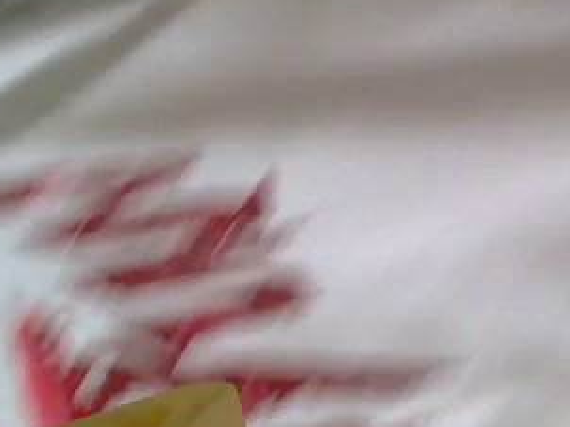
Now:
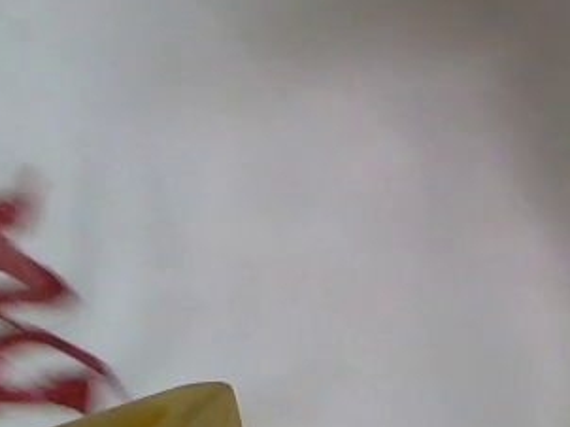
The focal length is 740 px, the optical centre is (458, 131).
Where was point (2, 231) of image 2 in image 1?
out of view
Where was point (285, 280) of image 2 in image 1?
out of view
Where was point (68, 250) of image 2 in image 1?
out of view
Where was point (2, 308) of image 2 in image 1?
out of view
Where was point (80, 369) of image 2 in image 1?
out of view
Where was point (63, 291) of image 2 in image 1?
out of view
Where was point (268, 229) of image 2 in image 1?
out of view
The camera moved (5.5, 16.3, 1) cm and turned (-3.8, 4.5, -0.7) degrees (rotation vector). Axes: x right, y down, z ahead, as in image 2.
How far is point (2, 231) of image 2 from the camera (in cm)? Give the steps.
Match in image 1: out of view, so can't triangulate
Depth ≈ 18.3 cm
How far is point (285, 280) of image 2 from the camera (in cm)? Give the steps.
Match in image 1: out of view, so can't triangulate
Depth ≈ 17.2 cm
